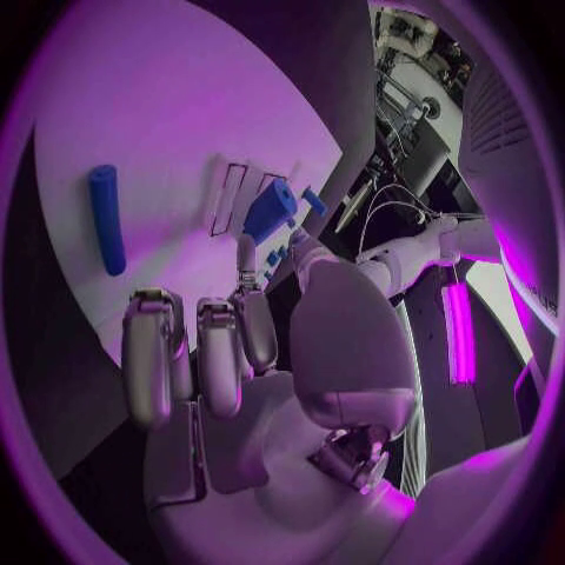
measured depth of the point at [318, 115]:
13.7cm
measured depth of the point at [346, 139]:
23.6cm
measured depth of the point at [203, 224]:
12.4cm
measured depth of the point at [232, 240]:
17.8cm
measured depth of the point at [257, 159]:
12.3cm
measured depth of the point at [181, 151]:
7.1cm
